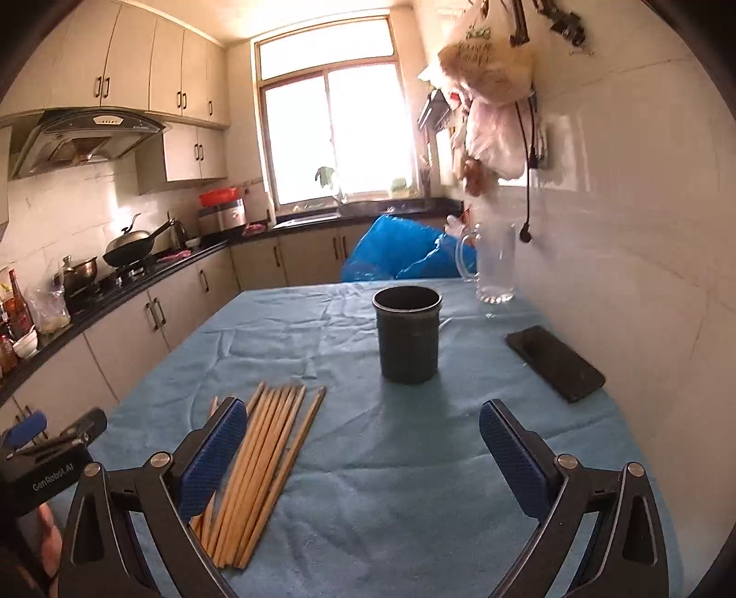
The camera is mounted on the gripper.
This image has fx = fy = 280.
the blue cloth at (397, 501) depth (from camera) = 20 cm
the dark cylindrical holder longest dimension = 12 cm
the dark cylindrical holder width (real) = 7 cm
